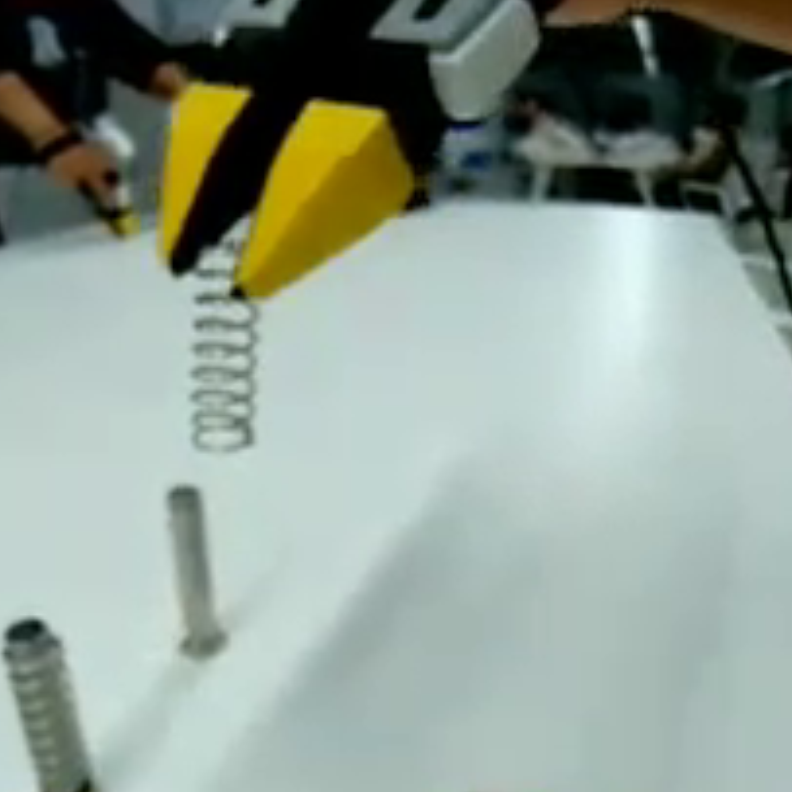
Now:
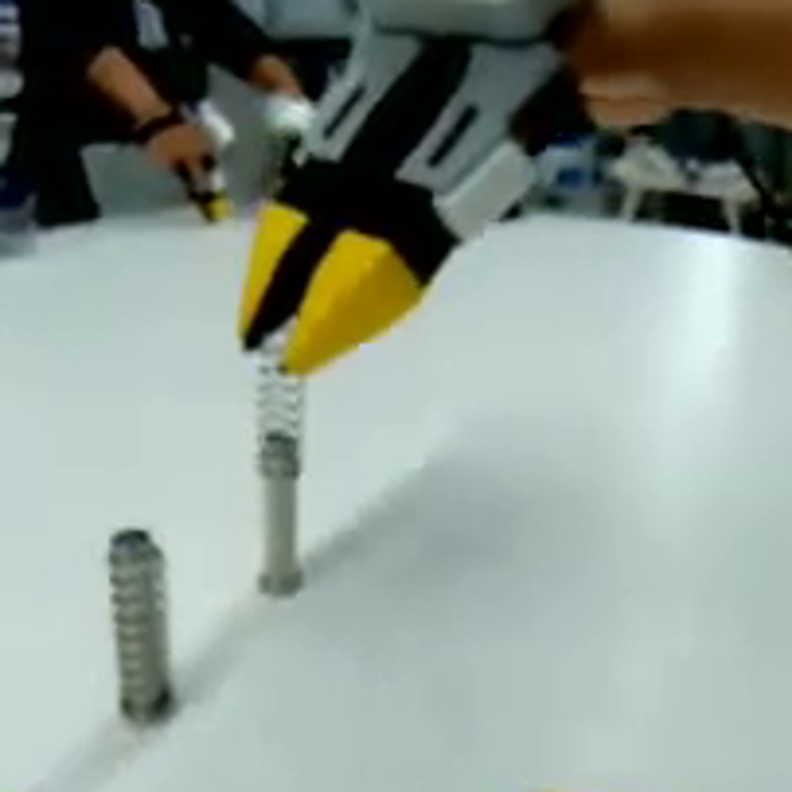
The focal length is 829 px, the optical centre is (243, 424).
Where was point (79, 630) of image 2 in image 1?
[0, 711]
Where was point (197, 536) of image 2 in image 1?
[116, 592]
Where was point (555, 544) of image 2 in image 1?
[495, 566]
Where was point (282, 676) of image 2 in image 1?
[217, 746]
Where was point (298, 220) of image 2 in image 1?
moved
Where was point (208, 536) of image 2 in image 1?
[129, 591]
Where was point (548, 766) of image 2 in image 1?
out of view
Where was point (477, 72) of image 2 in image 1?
moved
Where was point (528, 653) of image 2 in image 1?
[476, 694]
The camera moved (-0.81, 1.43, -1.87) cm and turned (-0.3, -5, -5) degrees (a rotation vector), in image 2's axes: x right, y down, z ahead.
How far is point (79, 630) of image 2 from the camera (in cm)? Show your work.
Match in image 1: (0, 711)
Lens distortion: too large to triangulate
Depth by eye ≈ 26.7 cm
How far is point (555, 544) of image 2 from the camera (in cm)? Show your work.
Match in image 1: (495, 566)
Lens distortion: too large to triangulate
Depth by eye ≈ 31.6 cm
